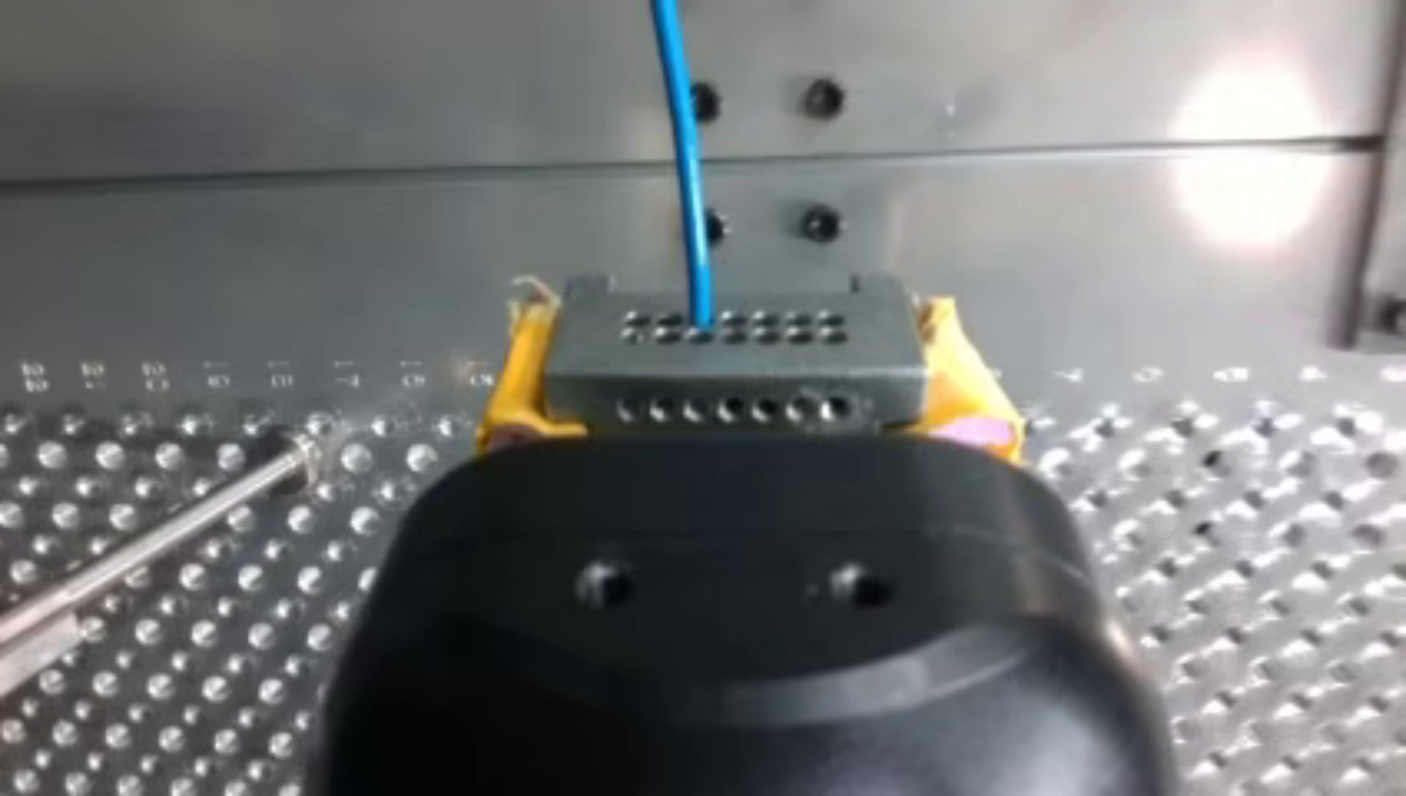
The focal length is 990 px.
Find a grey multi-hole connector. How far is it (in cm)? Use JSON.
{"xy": [804, 363], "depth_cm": 11.3}
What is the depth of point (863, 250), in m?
0.257
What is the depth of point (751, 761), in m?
0.062
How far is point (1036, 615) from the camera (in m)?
0.070
